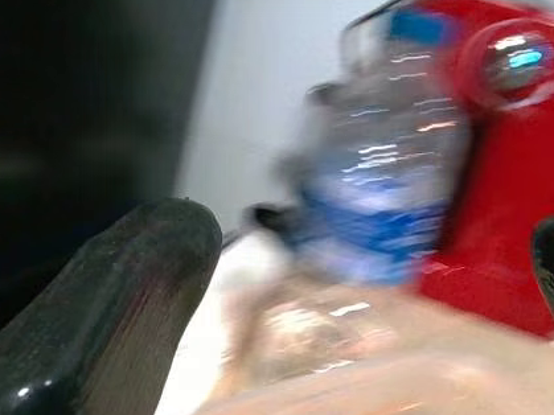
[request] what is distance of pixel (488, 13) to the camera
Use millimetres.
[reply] About 431 mm.
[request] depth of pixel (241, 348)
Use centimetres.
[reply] About 37.0 cm.
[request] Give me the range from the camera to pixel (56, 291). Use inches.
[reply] About 2.7 in.
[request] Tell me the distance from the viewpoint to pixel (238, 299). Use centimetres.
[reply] About 42.6 cm.
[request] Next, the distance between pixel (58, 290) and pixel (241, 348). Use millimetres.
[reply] About 313 mm.
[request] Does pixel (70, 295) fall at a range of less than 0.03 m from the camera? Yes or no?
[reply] No.
